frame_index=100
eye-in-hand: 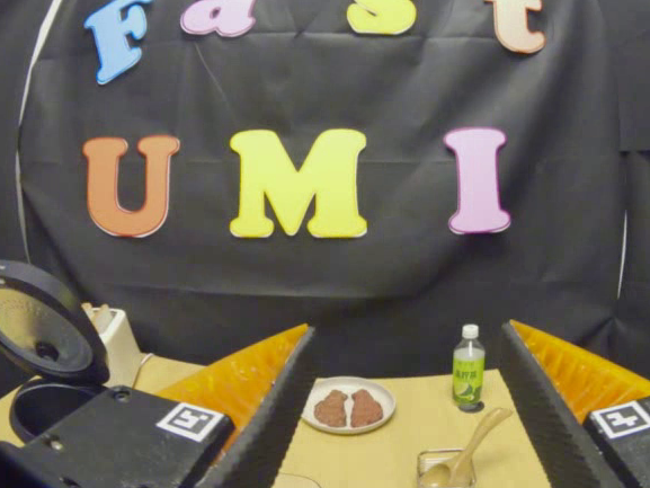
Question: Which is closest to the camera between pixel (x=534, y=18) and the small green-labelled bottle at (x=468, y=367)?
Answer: small green-labelled bottle at (x=468, y=367)

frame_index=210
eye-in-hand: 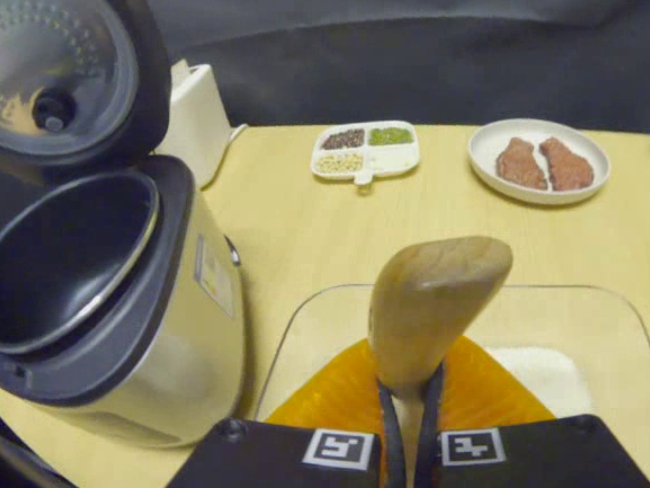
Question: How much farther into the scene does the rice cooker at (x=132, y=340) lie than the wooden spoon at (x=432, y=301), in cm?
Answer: 9.0

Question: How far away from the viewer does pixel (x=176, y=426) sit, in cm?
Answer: 19.6

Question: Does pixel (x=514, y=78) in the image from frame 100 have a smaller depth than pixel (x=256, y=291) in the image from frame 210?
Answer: no

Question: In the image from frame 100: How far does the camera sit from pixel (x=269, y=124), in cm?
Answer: 90.7

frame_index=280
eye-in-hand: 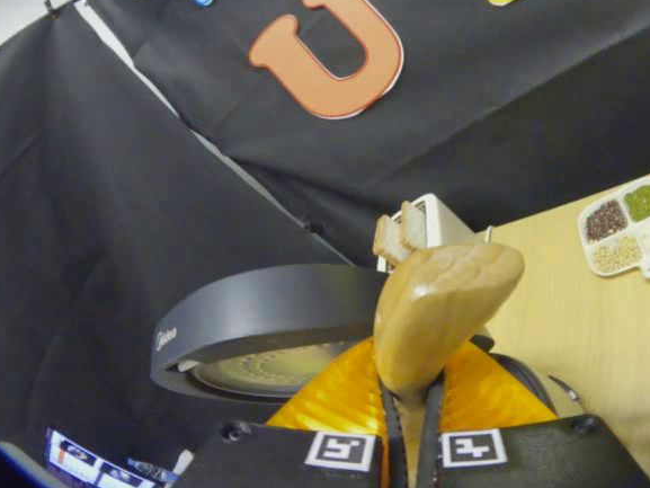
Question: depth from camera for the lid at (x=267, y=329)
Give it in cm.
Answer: 16.3

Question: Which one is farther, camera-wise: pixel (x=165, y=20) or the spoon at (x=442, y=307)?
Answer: pixel (x=165, y=20)

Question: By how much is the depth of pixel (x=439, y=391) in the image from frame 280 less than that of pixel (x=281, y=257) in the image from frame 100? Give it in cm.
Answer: 85.9

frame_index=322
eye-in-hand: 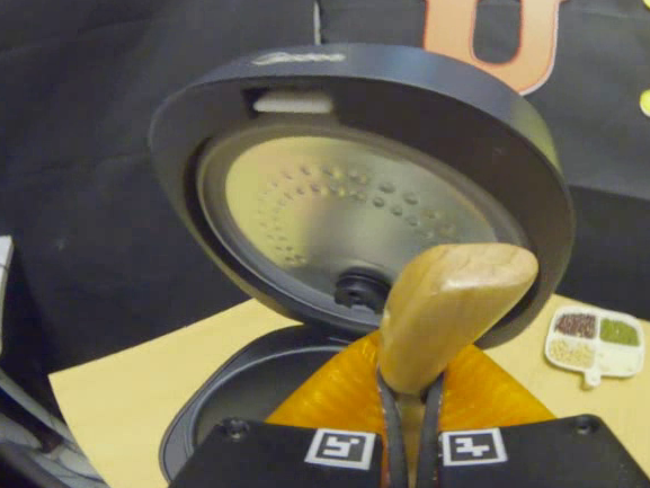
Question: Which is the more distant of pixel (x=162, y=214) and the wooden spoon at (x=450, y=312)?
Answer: pixel (x=162, y=214)

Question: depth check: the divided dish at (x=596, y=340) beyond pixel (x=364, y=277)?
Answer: yes

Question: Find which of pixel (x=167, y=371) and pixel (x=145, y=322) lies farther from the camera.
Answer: pixel (x=145, y=322)

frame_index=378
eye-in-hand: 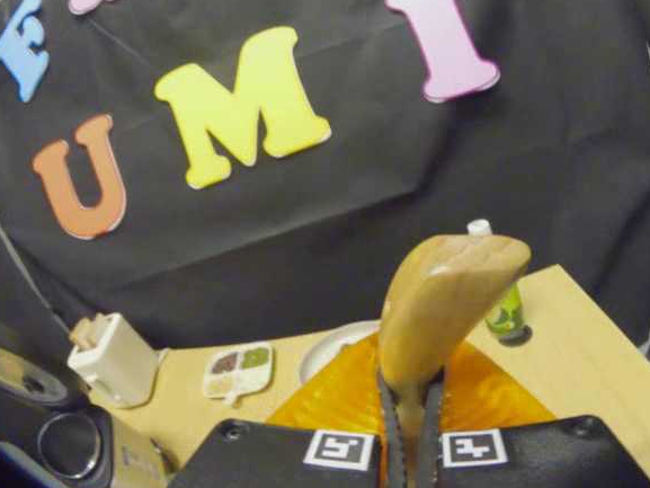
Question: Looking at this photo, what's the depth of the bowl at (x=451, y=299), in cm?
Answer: 8.6

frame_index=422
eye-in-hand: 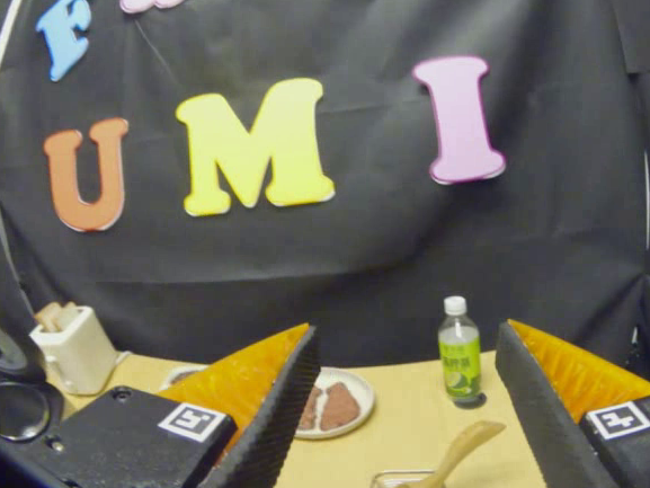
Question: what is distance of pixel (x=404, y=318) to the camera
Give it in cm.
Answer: 83.1

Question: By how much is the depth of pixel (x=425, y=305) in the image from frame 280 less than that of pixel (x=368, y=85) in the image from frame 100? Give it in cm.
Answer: 79.7

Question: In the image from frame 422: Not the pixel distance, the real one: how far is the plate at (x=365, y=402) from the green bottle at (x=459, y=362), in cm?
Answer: 18.3

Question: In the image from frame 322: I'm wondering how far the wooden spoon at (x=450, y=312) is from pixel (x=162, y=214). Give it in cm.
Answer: 109.4

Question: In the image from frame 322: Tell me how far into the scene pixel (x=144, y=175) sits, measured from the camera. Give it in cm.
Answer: 95.3

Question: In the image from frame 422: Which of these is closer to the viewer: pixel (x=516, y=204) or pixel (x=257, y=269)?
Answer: pixel (x=516, y=204)

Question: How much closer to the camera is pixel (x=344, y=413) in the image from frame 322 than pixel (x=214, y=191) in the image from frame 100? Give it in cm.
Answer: 82.2

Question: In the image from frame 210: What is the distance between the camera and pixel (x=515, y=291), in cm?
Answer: 30.6

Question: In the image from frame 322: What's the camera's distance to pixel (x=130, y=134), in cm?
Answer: 87.4

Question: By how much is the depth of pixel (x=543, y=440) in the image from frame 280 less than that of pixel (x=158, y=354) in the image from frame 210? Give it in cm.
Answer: 12.5

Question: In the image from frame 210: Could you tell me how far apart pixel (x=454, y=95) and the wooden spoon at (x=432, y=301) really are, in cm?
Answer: 70.6

